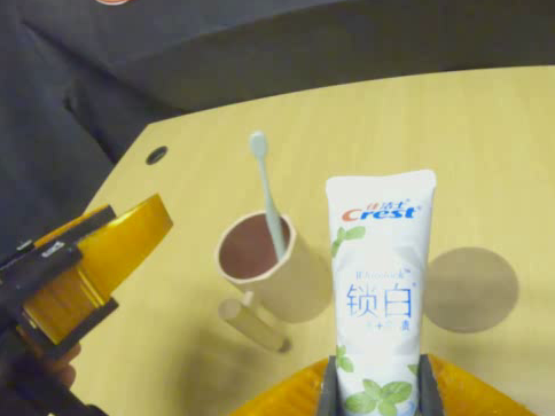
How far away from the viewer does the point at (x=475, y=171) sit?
~0.367 m

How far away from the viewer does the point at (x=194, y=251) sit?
~0.476 m

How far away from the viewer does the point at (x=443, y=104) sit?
~0.473 m

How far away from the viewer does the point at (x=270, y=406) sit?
~0.105 m

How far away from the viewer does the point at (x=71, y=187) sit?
~0.857 m

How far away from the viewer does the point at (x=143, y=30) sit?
~0.657 m

